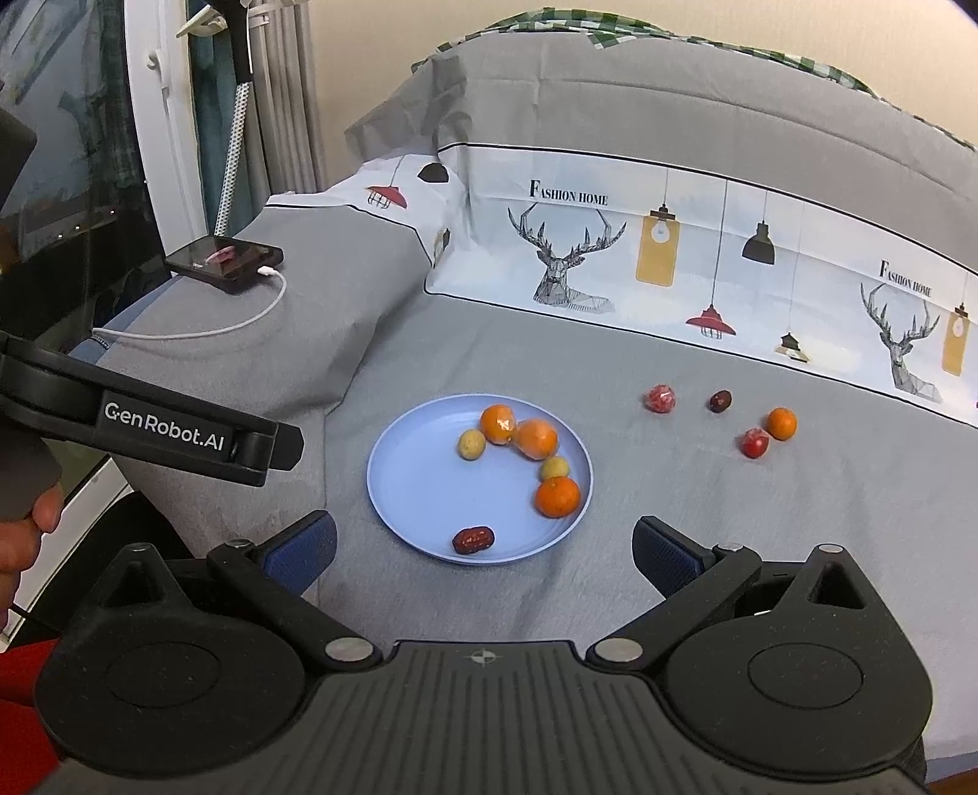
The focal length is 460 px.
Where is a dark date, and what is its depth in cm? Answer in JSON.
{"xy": [720, 401], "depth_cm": 48.2}
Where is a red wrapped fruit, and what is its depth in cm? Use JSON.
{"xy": [661, 399], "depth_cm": 48.6}
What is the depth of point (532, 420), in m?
0.43
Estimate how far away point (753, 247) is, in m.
0.60
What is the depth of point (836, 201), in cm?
51.5
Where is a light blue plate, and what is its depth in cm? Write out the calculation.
Pixel: (416, 490)
Endpoints: (365, 480), (593, 480)
Size in pixels = 593 - 365 = 228 px
True size ≈ 20.0 cm
Depth = focal length * true size / size in pixels = 460 * 20.0 / 228 = 40.4 cm
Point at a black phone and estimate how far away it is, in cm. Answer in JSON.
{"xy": [228, 263], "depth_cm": 40.5}
